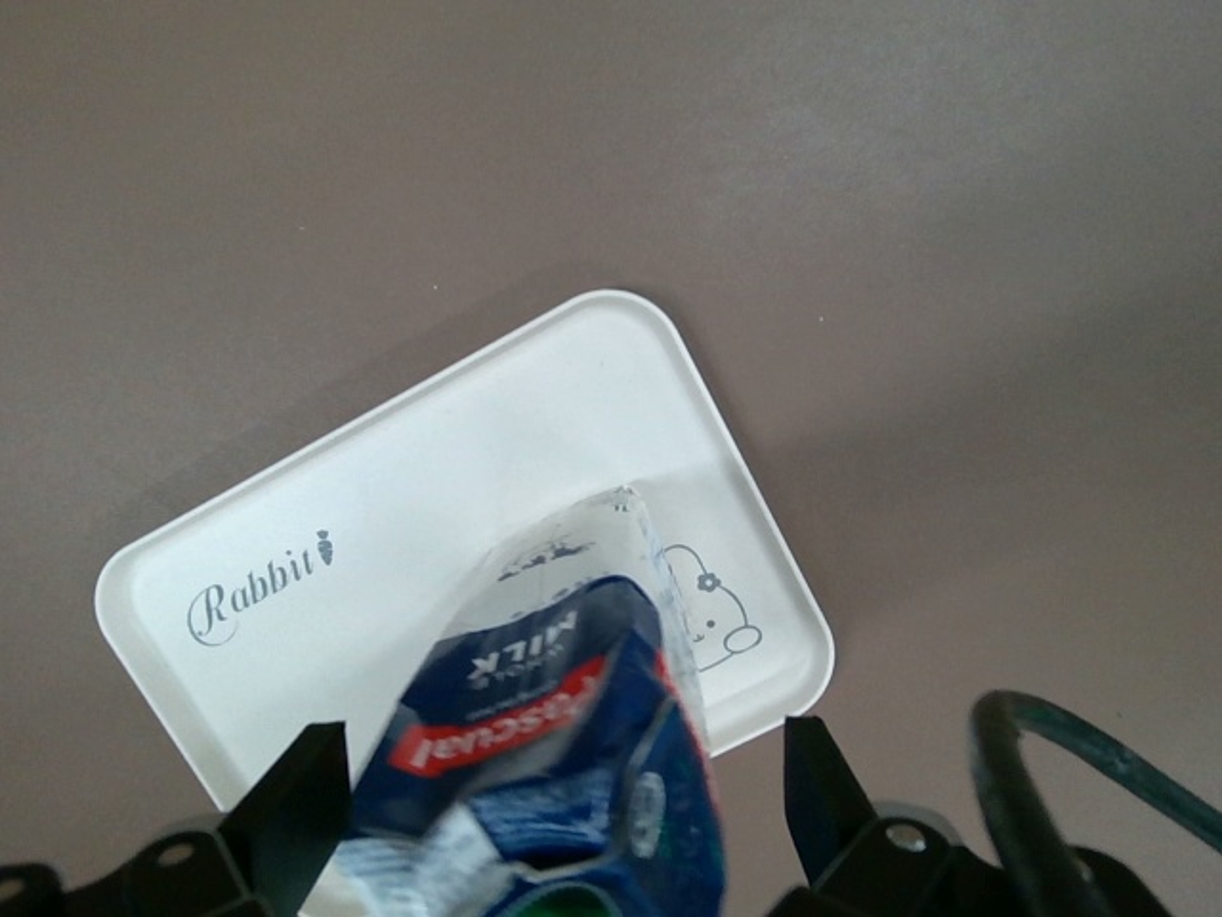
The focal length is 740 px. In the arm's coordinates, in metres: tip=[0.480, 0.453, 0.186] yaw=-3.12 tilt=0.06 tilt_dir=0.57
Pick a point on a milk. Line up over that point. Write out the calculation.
Milk: pixel (554, 747)
Where the gripper would land: (567, 730)
Offset right in the image ≈ 0.001 m
Offset up in the image ≈ 0.014 m, ignoring height (the point only appears below the landing spot because of the viewpoint)
Image right, in the arm's axes = (cos(yaw), sin(yaw)) = (cos(-3.12), sin(-3.12)) = (-1.000, -0.022)
Image up, in the arm's axes = (-sin(yaw), cos(yaw)) = (0.022, -1.000)
Move = offset right * image right + offset up * image up = 0.001 * (-1.000, -0.022) + 0.014 * (0.022, -1.000) = (-0.001, -0.014) m
New position = tip + move = (0.480, 0.453) + (-0.001, -0.014) = (0.479, 0.439) m
Distance to move = sqrt((-0.001)^2 + (-0.014)^2) = 0.014 m
Lined up before the move (within 0.02 m)? 0.014 < 0.02, so yes
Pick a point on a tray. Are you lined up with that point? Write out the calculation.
Tray: pixel (382, 497)
Where the gripper would land: (567, 730)
Offset right in the image ≈ -0.103 m
Offset up in the image ≈ 0.018 m
Image right, in the arm's axes = (cos(yaw), sin(yaw)) = (cos(-3.12), sin(-3.12)) = (-1.000, -0.022)
Image up, in the arm's axes = (-sin(yaw), cos(yaw)) = (0.022, -1.000)
Move = offset right * image right + offset up * image up = -0.103 * (-1.000, -0.022) + 0.018 * (0.022, -1.000) = (0.103, -0.016) m
New position = tip + move = (0.480, 0.453) + (0.103, -0.016) = (0.583, 0.437) m
Distance to move = sqrt(0.103^2 + (-0.016)^2) = 0.104 m
Lined up (within 0.02 m)? 0.104 >= 0.02, so no
